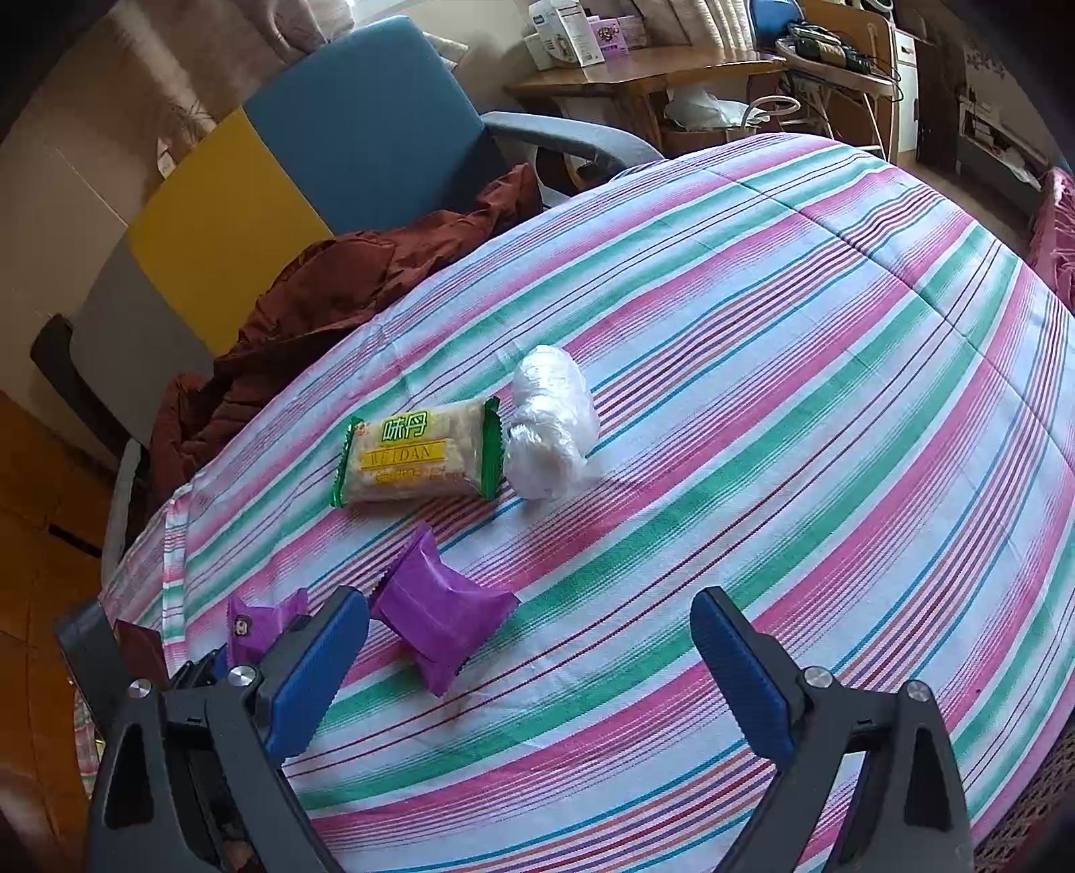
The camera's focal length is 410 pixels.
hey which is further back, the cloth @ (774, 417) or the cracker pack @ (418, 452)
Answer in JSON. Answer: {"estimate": "cracker pack"}
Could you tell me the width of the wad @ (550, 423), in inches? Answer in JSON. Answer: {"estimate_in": 1.6}
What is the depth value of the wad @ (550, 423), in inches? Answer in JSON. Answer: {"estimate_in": 6.9}
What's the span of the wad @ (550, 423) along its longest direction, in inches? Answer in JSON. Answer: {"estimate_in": 2.9}
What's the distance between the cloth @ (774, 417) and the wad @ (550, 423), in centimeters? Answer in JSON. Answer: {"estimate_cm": 11.0}
